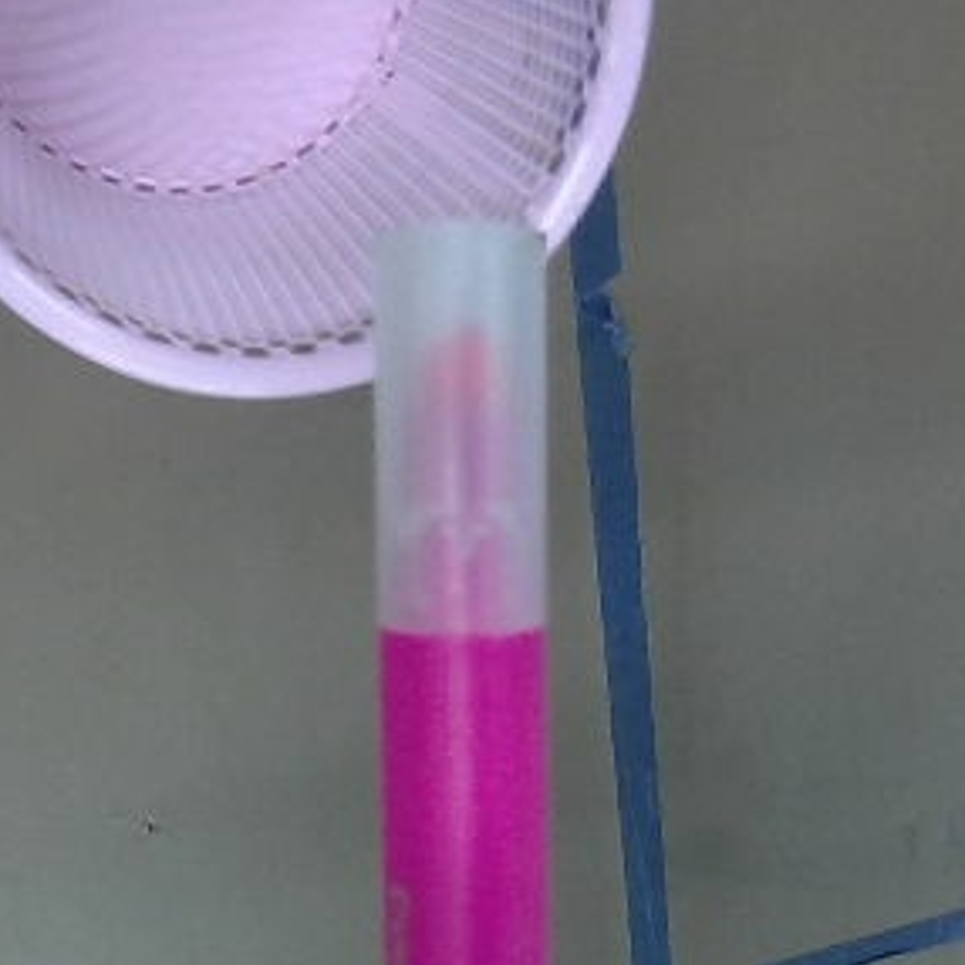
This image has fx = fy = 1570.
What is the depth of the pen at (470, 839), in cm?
14.5
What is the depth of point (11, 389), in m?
0.29
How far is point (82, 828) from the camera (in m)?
0.34
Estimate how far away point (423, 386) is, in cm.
14.2
